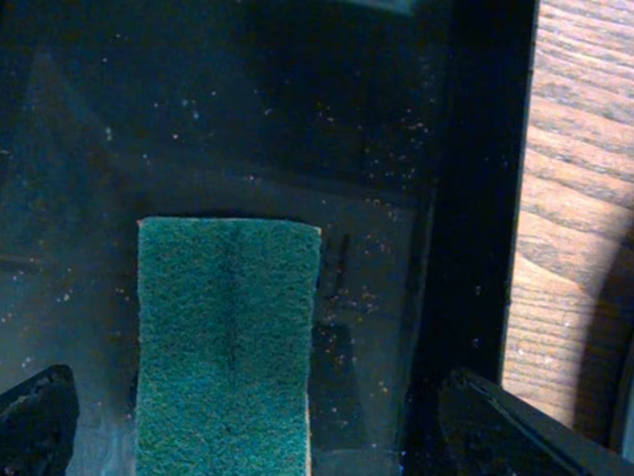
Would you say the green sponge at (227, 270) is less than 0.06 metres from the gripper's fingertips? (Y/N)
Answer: Y
